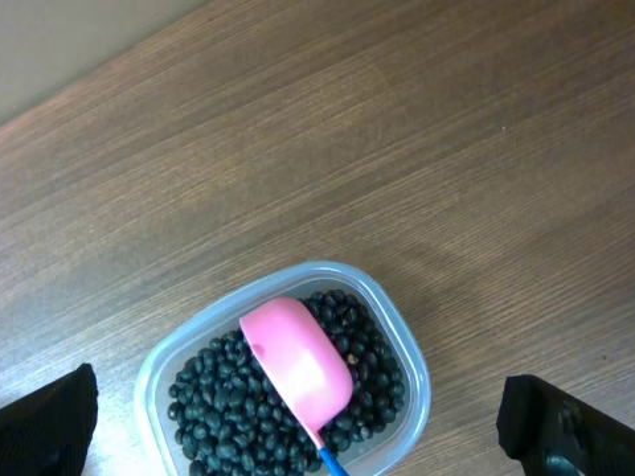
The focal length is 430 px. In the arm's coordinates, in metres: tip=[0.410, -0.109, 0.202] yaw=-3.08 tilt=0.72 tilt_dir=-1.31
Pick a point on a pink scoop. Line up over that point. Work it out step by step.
Pink scoop: pixel (293, 349)
Spot straight below the gripper: (349, 374)
Offset right in the picture ≈ -0.025 m
Offset up in the picture ≈ 0.012 m
Picture right, in the arm's axes = (cos(yaw), sin(yaw)) = (cos(-3.08), sin(-3.08)) = (-0.998, -0.062)
Picture up, in the arm's axes = (-sin(yaw), cos(yaw)) = (0.062, -0.998)
Move = offset right × picture right + offset up × picture up = -0.025 × (-0.998, -0.062) + 0.012 × (0.062, -0.998) = (0.026, -0.010) m
Target = tip + move = (0.410, -0.109) + (0.026, -0.010) = (0.436, -0.119) m
Length of the move = √(0.026² + (-0.010)²) = 0.028 m
Lined up before the move (within 0.02 m)? 0.028 ≥ 0.02, so no
